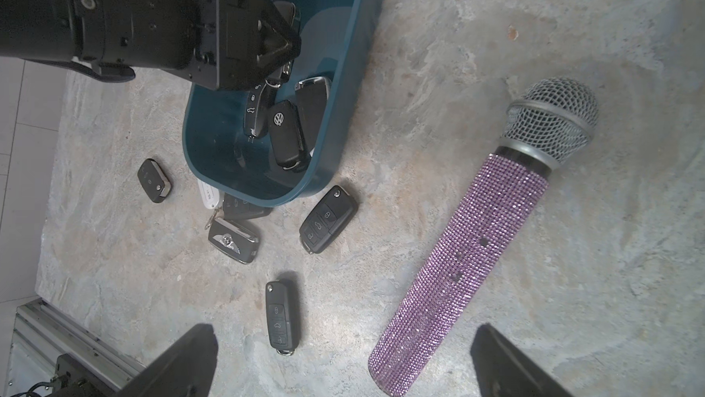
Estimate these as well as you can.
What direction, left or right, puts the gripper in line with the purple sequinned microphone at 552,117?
Should be right.
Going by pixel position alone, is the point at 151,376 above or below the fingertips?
In the image, the point at 151,376 is below the fingertips.
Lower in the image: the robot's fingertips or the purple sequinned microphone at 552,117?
The robot's fingertips are lower in the image.
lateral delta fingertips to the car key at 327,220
17 mm to the left or so.
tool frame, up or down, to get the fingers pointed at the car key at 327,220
Go down.
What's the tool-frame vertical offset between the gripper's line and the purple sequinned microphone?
Should be 47 mm up.
